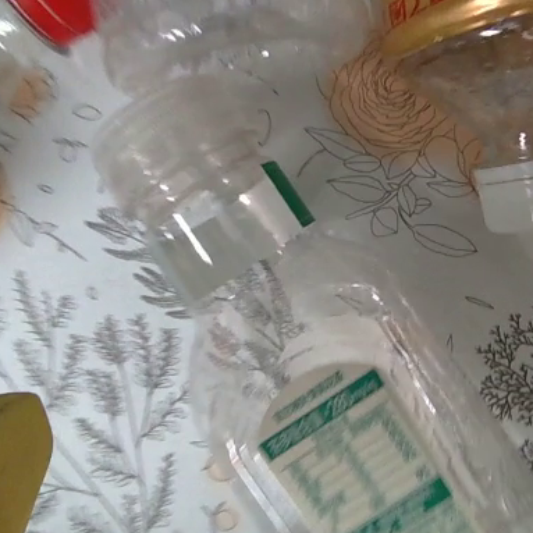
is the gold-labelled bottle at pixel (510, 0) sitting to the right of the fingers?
yes
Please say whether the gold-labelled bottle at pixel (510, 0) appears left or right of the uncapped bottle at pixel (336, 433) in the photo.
right
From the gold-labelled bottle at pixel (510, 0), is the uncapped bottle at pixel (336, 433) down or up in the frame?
down
